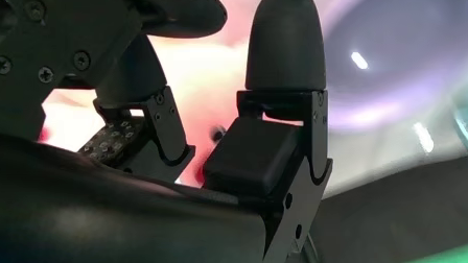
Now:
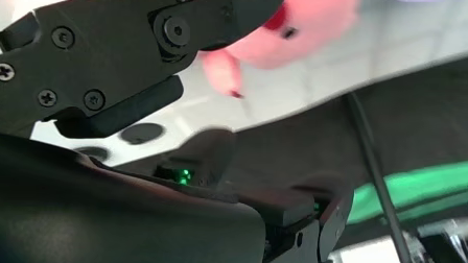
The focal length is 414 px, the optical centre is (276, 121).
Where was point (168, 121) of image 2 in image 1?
hidden
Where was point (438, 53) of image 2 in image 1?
[372, 166]
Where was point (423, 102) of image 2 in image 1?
[362, 206]
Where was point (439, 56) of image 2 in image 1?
[374, 169]
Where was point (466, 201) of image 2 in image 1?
out of view
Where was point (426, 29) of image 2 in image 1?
[360, 147]
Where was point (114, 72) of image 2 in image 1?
on the gripper
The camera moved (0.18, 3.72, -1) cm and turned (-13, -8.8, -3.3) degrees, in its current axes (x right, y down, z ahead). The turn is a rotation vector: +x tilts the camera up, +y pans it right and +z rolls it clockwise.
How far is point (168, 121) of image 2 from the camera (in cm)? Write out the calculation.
Match in image 1: hidden, so can't triangulate
Estimated depth: about 50.5 cm
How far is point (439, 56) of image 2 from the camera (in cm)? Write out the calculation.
Match in image 1: (374, 169)
Lens distortion: small
With the camera's turn undone = (374, 169) rotated by (13, 8.8, 3.3) degrees = (444, 82)
Parallax in y = 82 - 56 = 26 px
Pixels from centre = 82 - 121 = -39 px
Depth = (focal length * move down - pixels from centre * move ahead) / parallax = (414 * 3.72 - (-39) * (-1)) / 26 = (1540.08 - 39) / 26 = 1501.08 / 26 = 57.7 cm
